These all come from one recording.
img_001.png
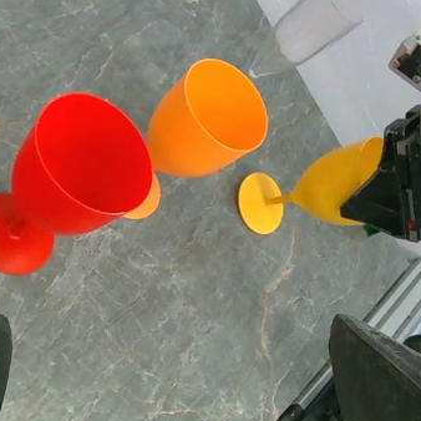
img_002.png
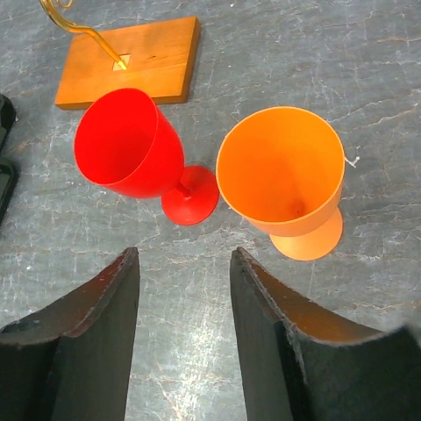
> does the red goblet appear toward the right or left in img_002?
Left
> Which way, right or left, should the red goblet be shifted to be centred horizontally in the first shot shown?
Right
